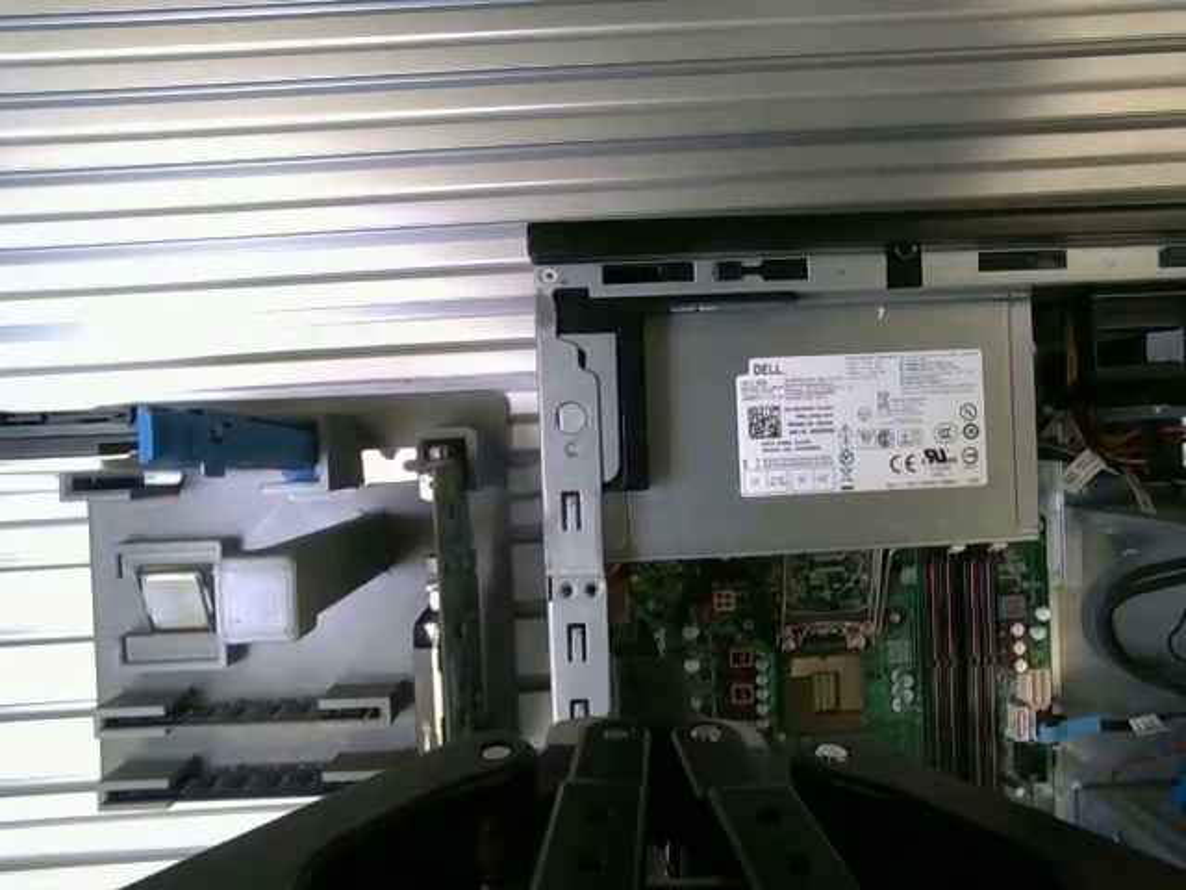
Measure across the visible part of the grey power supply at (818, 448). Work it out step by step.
Real size ≈ 7.7 cm
Edges: (811, 301), (824, 549)
Size in the image = √((824 − 811)² + (549 − 301)²) = 248 px
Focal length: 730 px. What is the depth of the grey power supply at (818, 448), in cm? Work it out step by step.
Depth = focal length × real size / size in the image = 730 × 7.7 / 248 = 22.7 cm
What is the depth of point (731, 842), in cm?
8.3
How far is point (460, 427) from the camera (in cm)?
37.7
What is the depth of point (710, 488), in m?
0.226
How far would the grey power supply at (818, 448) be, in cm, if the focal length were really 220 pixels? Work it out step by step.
Depth = focal length × real size / size in the image = 220 × 7.7 / 248 = 6.8 cm
